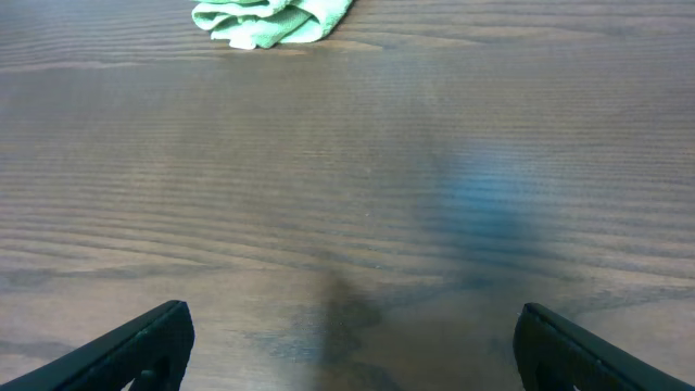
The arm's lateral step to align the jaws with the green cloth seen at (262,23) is 71 mm left.
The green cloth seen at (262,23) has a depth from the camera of 284 mm.
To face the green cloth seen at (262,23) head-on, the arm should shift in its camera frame up.
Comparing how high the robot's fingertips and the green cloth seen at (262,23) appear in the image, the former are lower.
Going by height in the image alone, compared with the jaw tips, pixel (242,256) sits higher.
